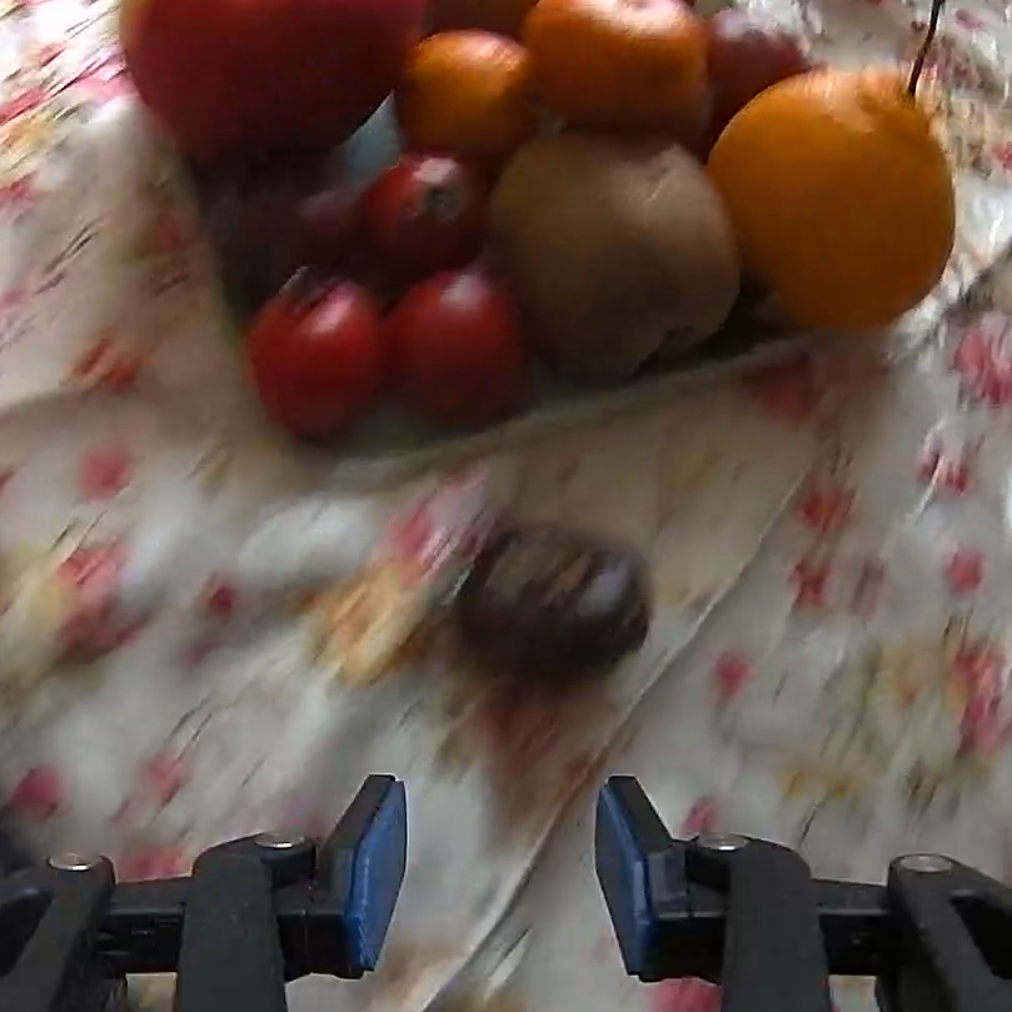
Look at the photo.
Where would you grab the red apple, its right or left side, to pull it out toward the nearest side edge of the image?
Left

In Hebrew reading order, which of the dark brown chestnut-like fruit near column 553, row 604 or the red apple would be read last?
The red apple

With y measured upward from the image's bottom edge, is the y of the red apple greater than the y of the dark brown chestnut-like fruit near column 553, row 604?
Yes

